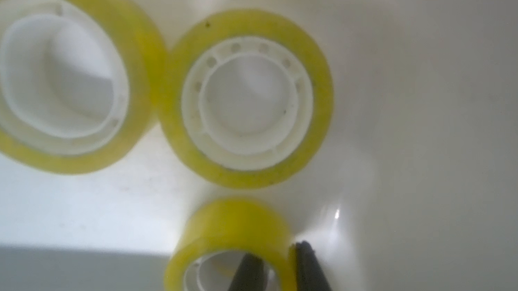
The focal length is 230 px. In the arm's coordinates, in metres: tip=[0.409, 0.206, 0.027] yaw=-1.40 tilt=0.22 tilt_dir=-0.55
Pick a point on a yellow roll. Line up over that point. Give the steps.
Yellow roll: pixel (9, 1)
Spot straight below the gripper: (279, 253)
Gap right in the picture ≈ -0.062 m
Gap up in the picture ≈ 0.085 m
Picture right, in the arm's axes = (cos(yaw), sin(yaw)) = (cos(-1.40), sin(-1.40)) = (0.170, -0.985)
Picture up, in the arm's axes = (-sin(yaw), cos(yaw)) = (0.985, 0.170)
Move = gap right × picture right + gap up × picture up = -0.062 × (0.170, -0.985) + 0.085 × (0.985, 0.170) = (0.073, 0.076) m
New position = tip + move = (0.409, 0.206) + (0.073, 0.076) = (0.482, 0.282) m
Length of the move = √(0.073² + 0.076²) = 0.105 m
Lined up before moving (within 0.02 m)? 0.105 ≥ 0.02, so no
